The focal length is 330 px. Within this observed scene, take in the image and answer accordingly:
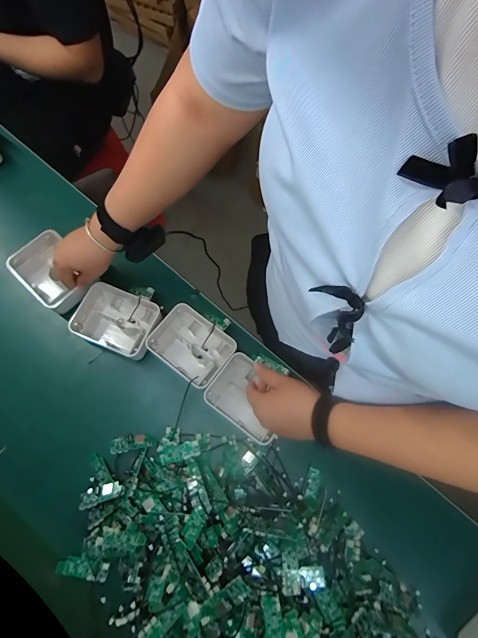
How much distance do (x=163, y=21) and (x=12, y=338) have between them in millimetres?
1650

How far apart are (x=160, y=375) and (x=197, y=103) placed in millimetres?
400

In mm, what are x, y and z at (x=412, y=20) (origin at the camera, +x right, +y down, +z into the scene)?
(77, -133, 148)

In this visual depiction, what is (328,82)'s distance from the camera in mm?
187

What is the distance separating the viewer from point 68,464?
50.9 cm

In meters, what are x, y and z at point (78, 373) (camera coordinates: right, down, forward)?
(-0.272, 0.093, 0.564)

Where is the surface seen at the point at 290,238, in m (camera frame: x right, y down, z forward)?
(0.040, -0.062, 0.259)

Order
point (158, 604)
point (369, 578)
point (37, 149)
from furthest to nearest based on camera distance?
point (37, 149) > point (369, 578) > point (158, 604)

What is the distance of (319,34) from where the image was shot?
0.597 ft

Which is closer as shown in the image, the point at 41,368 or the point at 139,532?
the point at 139,532

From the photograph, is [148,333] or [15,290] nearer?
[148,333]

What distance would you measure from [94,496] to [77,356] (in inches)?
8.75

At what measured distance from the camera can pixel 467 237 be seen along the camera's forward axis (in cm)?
16.8

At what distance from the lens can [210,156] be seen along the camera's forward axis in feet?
1.344

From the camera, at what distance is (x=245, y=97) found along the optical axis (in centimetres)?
30.9

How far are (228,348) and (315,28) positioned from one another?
436 mm

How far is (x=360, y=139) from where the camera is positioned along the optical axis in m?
0.182

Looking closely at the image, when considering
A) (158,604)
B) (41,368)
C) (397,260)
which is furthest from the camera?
(41,368)

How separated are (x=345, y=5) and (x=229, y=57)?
0.133m

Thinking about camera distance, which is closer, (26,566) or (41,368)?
(26,566)

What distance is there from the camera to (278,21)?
0.639 ft

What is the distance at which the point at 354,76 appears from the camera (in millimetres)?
176

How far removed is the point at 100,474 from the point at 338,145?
533 millimetres
